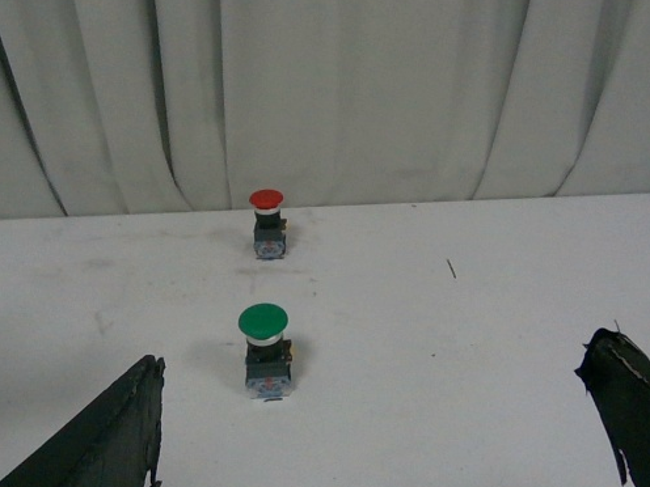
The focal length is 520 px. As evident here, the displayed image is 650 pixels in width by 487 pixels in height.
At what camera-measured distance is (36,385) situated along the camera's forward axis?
453mm

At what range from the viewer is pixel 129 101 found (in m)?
0.604

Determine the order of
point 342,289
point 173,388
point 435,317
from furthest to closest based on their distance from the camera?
point 342,289 > point 435,317 > point 173,388

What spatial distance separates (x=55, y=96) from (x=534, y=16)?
553 mm

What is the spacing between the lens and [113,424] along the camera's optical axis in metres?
0.079

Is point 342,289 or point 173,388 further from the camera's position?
point 342,289

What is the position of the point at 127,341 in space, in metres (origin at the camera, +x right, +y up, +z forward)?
(-0.191, -0.095, 0.501)

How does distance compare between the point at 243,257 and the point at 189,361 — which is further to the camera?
the point at 243,257

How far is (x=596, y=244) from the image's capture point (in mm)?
633

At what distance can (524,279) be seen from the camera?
1.891 feet

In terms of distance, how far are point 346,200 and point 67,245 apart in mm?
368

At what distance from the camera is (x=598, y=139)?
66.8 cm

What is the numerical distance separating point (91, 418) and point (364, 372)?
1.304 ft

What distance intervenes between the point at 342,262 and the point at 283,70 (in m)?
0.232

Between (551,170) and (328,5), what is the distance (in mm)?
368

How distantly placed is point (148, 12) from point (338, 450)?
483mm

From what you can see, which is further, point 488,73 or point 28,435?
point 488,73

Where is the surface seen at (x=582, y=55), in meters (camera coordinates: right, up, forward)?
(0.297, 0.217, 0.604)

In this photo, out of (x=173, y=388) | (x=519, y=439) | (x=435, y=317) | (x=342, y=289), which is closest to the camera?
(x=519, y=439)

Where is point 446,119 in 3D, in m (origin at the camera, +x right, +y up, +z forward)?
(0.149, 0.152, 0.644)

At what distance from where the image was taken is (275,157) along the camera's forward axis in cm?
66.9

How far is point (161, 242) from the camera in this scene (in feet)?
2.137

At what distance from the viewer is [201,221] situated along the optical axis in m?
0.696
